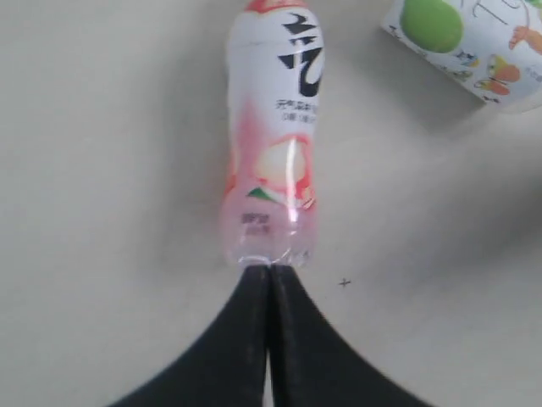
1. What's the spatial distance between the point at (111,230) and the point at (539,234)? Use millimeters.
331
2. Estimate the camera's range to the point at (101,342). Use millimeters.
304
3. Between the point at (114,370) and the point at (101,342), how far is it? Use millimeters.
22
4. Is the separation between the point at (124,122) and the camera under 240 millimeters? True or false?
False.
5. Find the distance between the point at (243,114) and the point at (124,122). Use millimeters.
104
6. Who's farther from the camera here, the point at (243,114) or the point at (461,121)?
point at (461,121)
